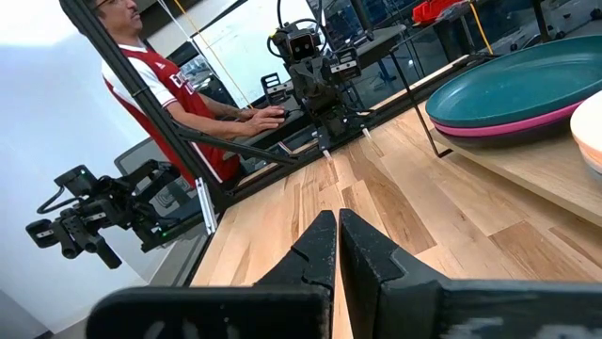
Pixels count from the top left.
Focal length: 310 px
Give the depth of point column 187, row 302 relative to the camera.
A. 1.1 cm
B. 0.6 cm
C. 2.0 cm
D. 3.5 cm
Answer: D
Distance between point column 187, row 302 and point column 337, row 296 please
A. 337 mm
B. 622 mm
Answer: A
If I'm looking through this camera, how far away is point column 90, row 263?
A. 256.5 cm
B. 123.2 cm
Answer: A
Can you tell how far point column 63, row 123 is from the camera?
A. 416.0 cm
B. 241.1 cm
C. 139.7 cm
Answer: B
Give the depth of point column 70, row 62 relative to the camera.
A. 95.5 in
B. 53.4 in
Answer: A
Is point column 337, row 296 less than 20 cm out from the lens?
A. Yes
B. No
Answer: B
